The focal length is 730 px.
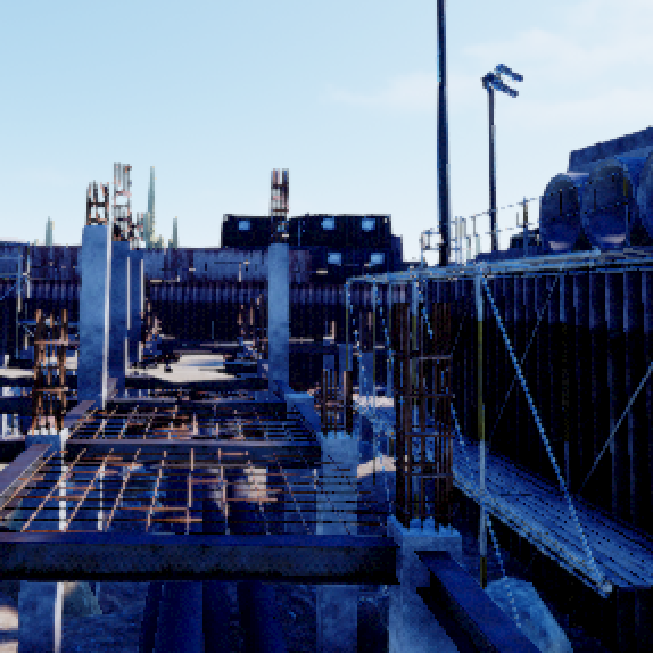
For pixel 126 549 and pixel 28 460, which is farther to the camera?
pixel 28 460

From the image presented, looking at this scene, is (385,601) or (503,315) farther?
(503,315)

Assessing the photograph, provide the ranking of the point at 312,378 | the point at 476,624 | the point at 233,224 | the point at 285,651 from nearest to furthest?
the point at 476,624
the point at 285,651
the point at 312,378
the point at 233,224

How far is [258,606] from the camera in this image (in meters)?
13.1

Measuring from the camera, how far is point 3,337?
146ft

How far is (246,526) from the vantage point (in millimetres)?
17226

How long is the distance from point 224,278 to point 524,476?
3626cm

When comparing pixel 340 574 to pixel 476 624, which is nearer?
pixel 476 624

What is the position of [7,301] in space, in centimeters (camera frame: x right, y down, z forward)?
(-2055, -163, 4441)

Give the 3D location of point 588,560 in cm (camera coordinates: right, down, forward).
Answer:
(325, 292, 1061)

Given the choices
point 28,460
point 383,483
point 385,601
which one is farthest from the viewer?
point 383,483

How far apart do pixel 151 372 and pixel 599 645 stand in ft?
47.9

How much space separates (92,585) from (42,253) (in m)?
34.6

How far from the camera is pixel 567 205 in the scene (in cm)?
1588

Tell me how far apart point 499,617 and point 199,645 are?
5318 mm

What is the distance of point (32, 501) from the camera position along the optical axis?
12.1 meters

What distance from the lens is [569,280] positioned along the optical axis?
13.9 meters

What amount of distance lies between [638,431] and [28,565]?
895 cm

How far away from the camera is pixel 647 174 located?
12.4m

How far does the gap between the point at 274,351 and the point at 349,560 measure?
1478cm

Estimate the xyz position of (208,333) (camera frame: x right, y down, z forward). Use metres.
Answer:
(-7.86, 0.25, 46.69)

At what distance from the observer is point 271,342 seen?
893 inches

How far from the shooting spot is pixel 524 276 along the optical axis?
15234 mm
